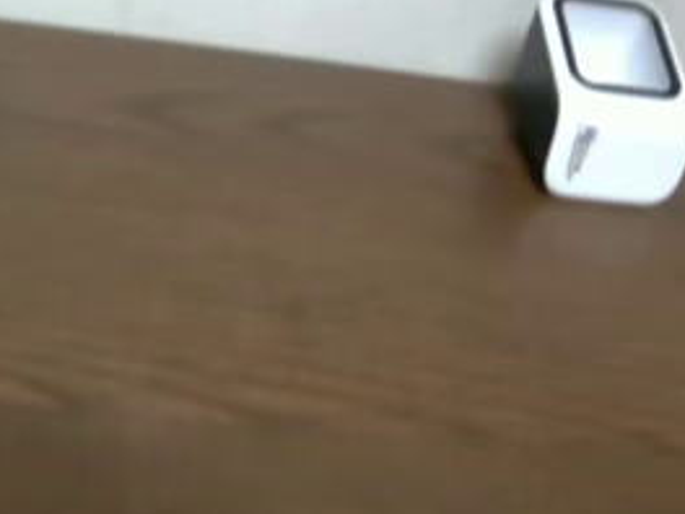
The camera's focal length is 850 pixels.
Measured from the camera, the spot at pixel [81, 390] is 32.6 cm away.
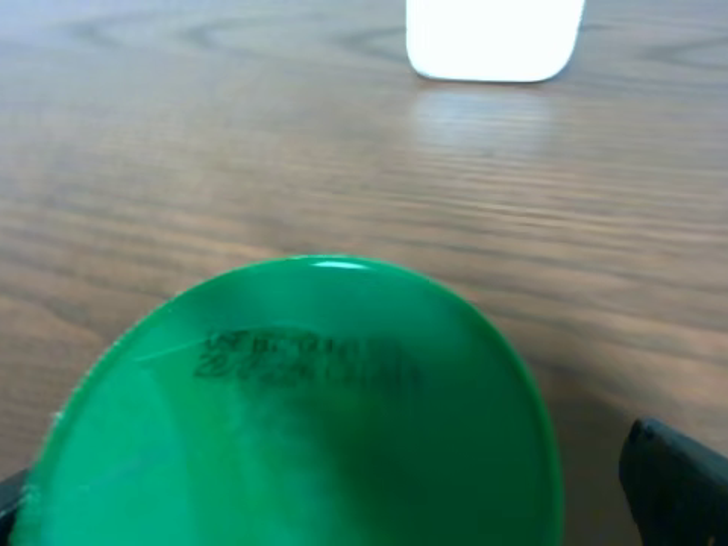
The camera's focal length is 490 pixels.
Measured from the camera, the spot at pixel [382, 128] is 24.9 cm away.
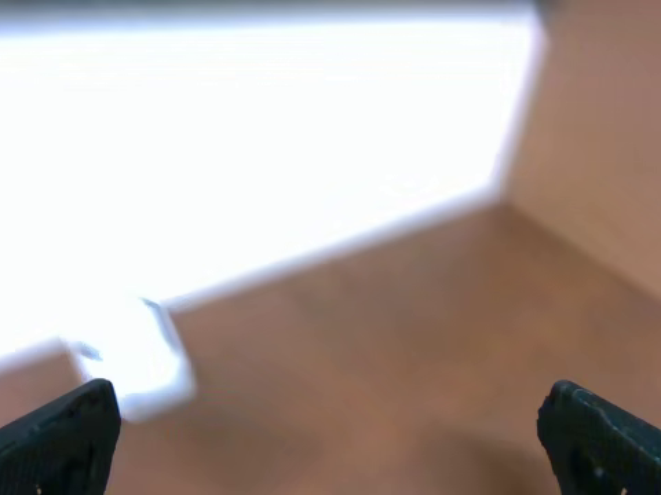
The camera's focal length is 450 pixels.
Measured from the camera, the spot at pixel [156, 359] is 49.9 cm away.
